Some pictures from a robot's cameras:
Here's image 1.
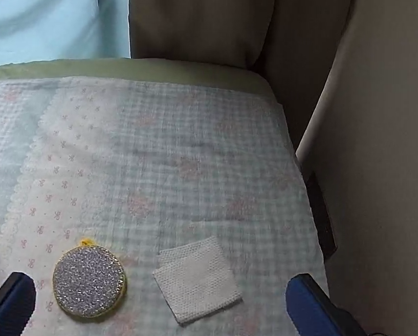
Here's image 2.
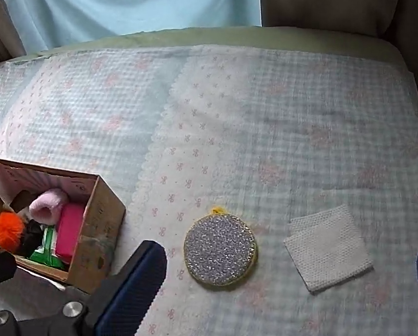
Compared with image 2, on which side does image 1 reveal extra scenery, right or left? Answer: Right
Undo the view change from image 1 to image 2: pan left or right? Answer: Right
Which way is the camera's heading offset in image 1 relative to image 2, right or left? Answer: Right
